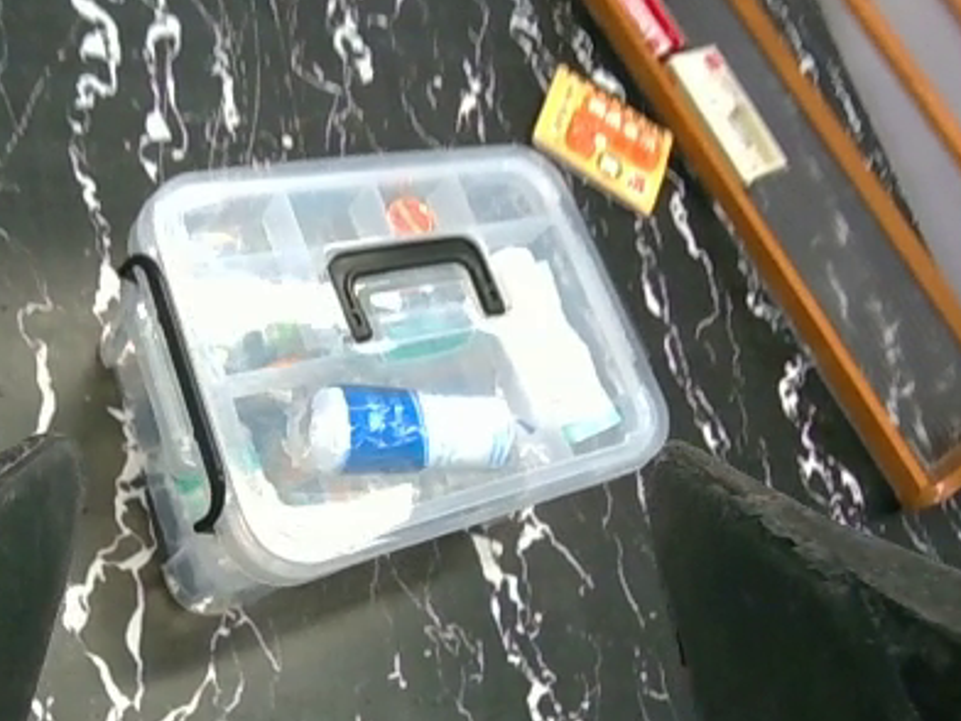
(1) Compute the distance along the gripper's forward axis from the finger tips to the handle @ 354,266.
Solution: 20 centimetres
